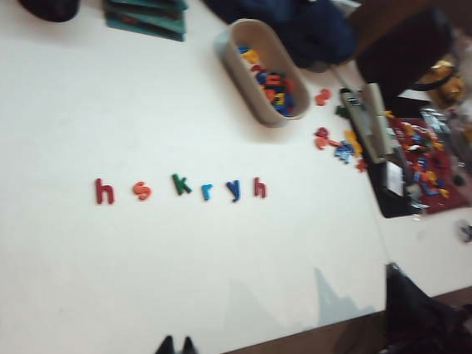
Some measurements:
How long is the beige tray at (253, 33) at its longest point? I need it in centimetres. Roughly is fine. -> I make the beige tray at (253, 33) about 19 centimetres.
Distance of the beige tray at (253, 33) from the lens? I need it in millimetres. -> The depth is 669 millimetres.
